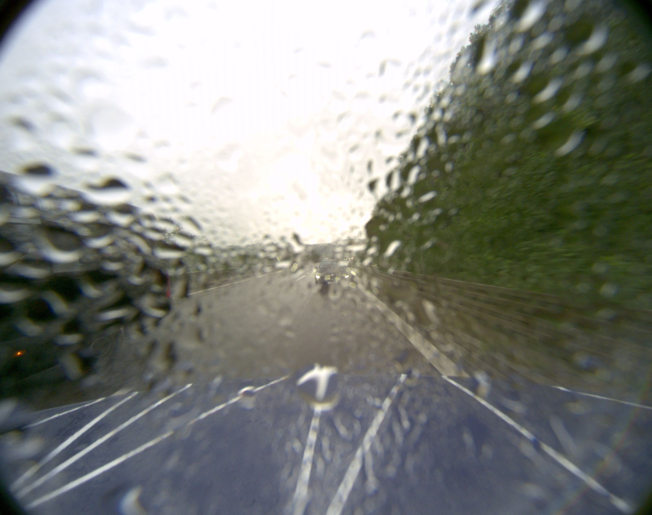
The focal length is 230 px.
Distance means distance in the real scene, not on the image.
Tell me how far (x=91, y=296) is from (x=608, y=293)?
20.2ft

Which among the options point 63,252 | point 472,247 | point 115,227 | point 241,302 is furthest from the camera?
point 241,302

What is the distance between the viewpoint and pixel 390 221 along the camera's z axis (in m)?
32.4

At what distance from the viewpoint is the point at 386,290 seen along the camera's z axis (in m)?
9.92

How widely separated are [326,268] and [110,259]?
9.85m

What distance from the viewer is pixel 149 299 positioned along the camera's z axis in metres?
4.10

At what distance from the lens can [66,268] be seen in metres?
2.92

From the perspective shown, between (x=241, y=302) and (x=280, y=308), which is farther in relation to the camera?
(x=241, y=302)

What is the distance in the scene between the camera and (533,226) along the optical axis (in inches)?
248

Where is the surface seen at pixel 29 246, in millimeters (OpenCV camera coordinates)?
(-3389, -156, 2603)

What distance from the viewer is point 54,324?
264cm

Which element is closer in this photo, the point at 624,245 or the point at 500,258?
the point at 624,245

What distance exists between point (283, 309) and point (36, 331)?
5.37 metres

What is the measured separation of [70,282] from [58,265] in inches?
9.4

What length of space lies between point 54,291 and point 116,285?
77cm

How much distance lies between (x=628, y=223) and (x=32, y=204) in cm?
901

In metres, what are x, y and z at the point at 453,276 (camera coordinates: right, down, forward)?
(5.18, 0.67, 9.42)

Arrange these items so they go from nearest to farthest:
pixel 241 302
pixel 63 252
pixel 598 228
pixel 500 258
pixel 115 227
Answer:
pixel 63 252 < pixel 115 227 < pixel 598 228 < pixel 500 258 < pixel 241 302

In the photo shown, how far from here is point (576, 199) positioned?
453 cm

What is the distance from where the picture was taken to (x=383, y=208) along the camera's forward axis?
45855 millimetres

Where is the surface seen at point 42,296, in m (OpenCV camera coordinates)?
(-3.32, 0.42, 2.66)

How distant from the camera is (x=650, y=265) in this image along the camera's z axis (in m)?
3.68

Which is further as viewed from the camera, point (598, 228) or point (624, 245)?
point (598, 228)
